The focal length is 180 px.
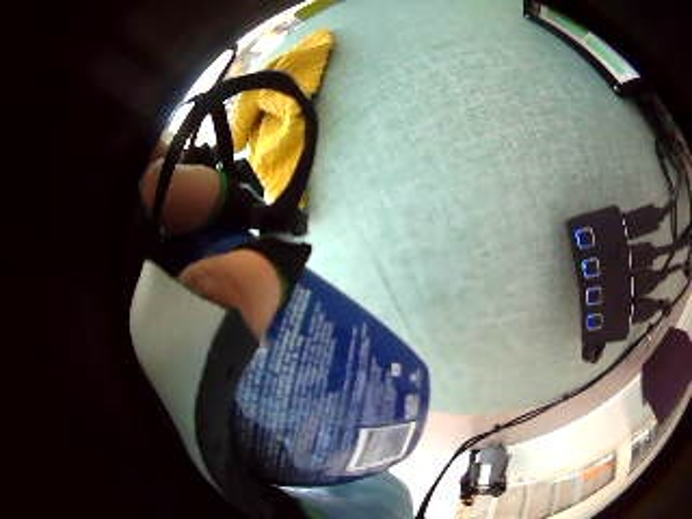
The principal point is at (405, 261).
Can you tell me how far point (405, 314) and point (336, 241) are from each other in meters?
0.092

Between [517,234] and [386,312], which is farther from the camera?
[386,312]

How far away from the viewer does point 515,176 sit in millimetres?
87

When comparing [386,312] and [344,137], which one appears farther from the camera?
[386,312]

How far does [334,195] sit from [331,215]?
0.018 metres

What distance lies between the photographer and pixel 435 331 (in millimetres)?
152

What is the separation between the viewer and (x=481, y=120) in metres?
0.081

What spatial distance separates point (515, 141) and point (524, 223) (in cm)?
5.3

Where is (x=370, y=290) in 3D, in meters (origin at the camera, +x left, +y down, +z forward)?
(0.032, 0.027, 0.161)

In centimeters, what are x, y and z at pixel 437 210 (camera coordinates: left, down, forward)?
(-2.1, -3.4, 11.3)

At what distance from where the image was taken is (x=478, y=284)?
0.121m

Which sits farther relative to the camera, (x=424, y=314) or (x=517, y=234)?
(x=424, y=314)

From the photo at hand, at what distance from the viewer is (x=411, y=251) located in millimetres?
131

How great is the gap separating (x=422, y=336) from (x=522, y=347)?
96 millimetres

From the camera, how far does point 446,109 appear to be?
8.5 cm

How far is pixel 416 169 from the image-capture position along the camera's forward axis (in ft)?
0.353

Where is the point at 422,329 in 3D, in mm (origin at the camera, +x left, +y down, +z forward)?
(-16, 63, 157)

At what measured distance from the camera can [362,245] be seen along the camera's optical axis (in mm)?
145

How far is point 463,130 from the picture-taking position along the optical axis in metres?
0.088

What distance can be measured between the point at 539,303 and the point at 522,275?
3.1cm

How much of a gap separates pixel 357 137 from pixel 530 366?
261 mm
